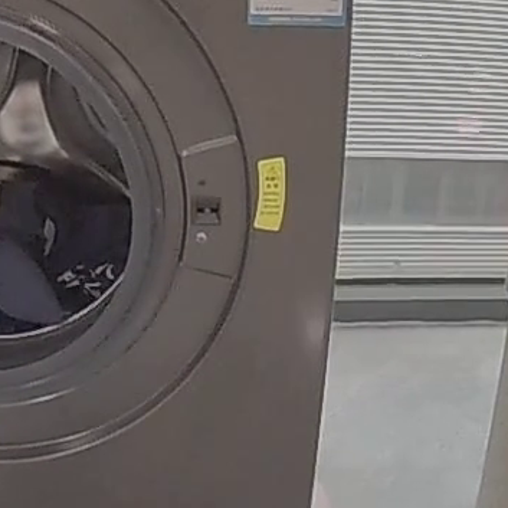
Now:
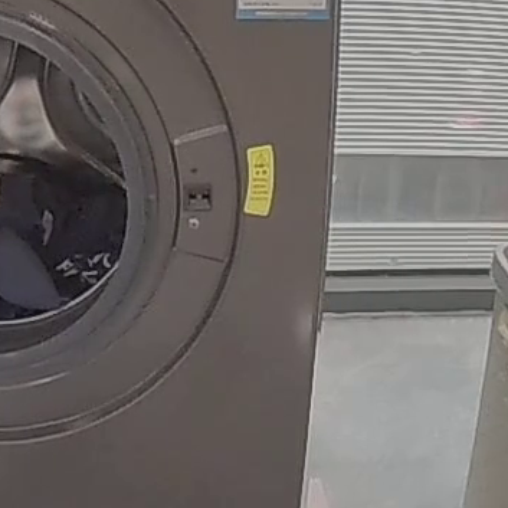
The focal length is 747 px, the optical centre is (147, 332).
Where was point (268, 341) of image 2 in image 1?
[277, 357]
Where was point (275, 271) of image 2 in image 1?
[285, 285]
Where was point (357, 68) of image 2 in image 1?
[364, 72]
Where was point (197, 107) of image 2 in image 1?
[206, 116]
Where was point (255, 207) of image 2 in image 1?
[265, 222]
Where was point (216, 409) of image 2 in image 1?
[222, 429]
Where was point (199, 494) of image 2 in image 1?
out of view
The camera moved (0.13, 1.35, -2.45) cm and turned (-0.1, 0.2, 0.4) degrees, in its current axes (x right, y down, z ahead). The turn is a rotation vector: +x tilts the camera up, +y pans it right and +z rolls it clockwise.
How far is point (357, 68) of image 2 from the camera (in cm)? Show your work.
In image 1: (364, 72)
Lens distortion: too large to triangulate
Depth ≈ 123.3 cm
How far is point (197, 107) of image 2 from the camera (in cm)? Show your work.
In image 1: (206, 116)
Lens distortion: too large to triangulate
Depth ≈ 54.0 cm
